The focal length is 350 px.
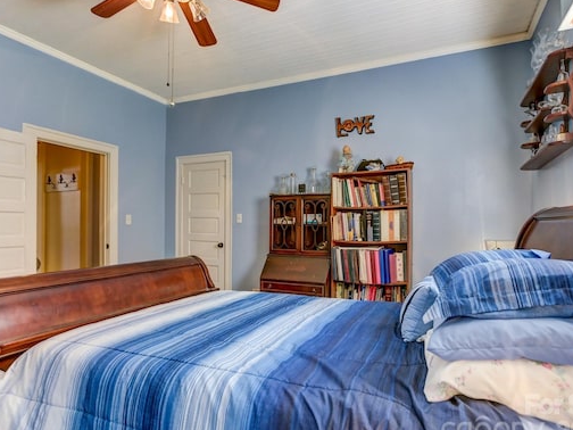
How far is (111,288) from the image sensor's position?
171 cm

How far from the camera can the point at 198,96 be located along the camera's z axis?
4442 millimetres

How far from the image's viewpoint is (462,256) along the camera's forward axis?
1324 millimetres

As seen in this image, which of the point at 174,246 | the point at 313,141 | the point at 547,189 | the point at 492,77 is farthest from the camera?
the point at 174,246

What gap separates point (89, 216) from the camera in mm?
4472

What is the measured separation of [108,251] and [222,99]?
88.9 inches

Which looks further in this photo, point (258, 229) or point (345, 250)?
point (258, 229)

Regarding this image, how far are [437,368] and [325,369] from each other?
299 mm

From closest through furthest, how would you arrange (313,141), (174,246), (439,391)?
(439,391) → (313,141) → (174,246)

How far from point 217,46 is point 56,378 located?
9.98ft

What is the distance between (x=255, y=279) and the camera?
410 centimetres

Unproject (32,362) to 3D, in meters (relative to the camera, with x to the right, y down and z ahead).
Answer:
(-0.86, 0.50, 1.16)

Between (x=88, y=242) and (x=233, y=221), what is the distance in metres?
1.93

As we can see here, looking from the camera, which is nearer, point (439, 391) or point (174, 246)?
point (439, 391)

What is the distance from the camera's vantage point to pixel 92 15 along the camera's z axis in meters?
2.78

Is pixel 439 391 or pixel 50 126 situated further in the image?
pixel 50 126

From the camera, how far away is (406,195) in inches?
126

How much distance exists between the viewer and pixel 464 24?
9.68 feet

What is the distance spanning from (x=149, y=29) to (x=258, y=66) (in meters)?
1.13

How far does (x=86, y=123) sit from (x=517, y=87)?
4165 mm

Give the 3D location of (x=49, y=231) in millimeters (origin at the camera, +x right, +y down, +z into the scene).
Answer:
(-3403, 238, 4927)

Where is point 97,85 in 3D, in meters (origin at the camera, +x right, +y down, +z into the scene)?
(-2.06, -1.40, 3.76)

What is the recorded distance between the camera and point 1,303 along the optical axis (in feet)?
4.27
